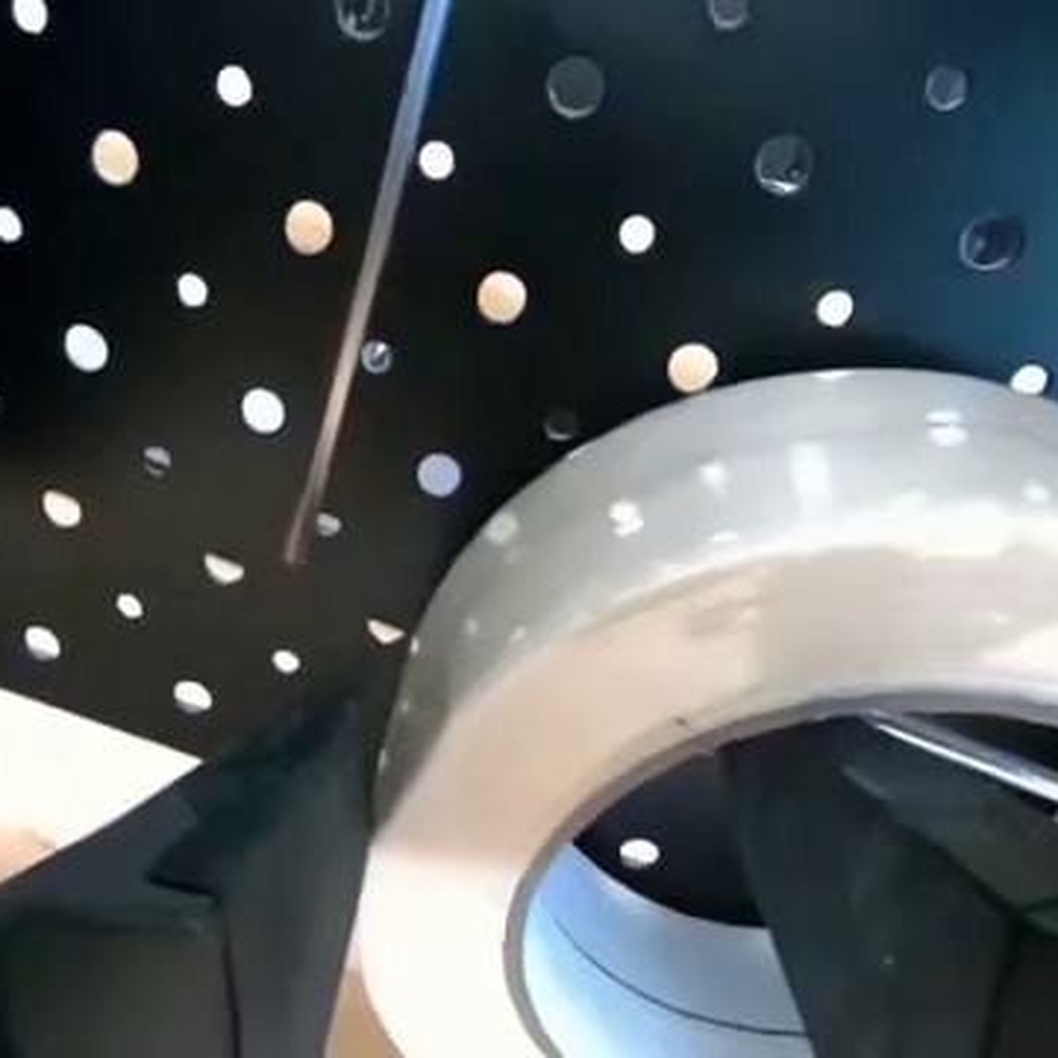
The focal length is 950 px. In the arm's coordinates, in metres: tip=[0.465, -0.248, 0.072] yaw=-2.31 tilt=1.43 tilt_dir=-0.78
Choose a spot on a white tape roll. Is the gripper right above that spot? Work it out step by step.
White tape roll: pixel (839, 539)
Going straight down, the gripper lands at: (551, 694)
Gap right in the image ≈ 0.013 m
Gap up in the image ≈ -0.018 m, ignoring height (the point only appears above the landing spot because of the viewpoint)
Image right, in the arm's axes = (cos(yaw), sin(yaw)) = (cos(-2.31), sin(-2.31)) = (-0.674, -0.739)
Image up, in the arm's axes = (-sin(yaw), cos(yaw)) = (0.739, -0.674)
Move = gap right * image right + gap up * image up = 0.013 * (-0.674, -0.739) + (-0.018) * (0.739, -0.674) = (-0.022, 0.003) m
Target = tip + move = (0.465, -0.248) + (-0.022, 0.003) = (0.443, -0.245) m
Length of the move = sqrt((-0.022)^2 + 0.003^2) = 0.022 m
Lined up (within 0.02 m)? 0.022 >= 0.02, so no
